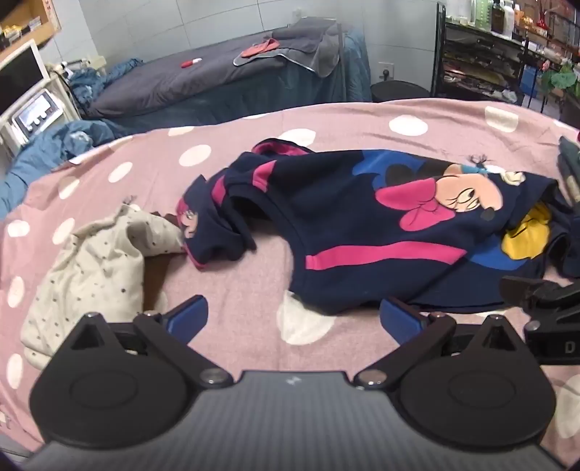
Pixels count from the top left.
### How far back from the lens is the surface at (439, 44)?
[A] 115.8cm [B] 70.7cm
[B] 70.7cm

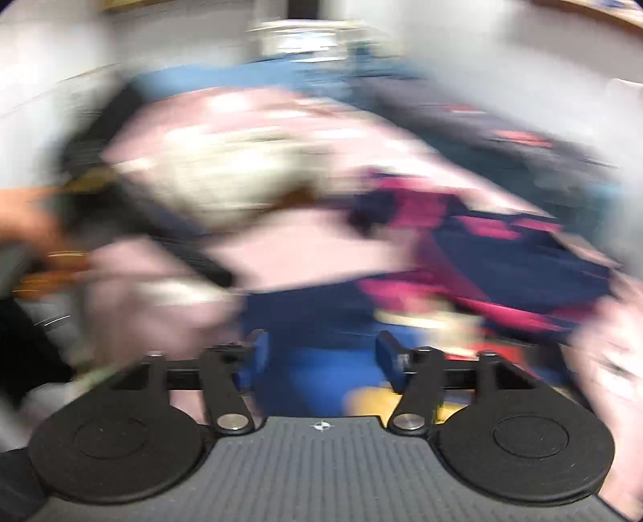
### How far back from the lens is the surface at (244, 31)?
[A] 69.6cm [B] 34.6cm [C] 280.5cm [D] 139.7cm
[D] 139.7cm

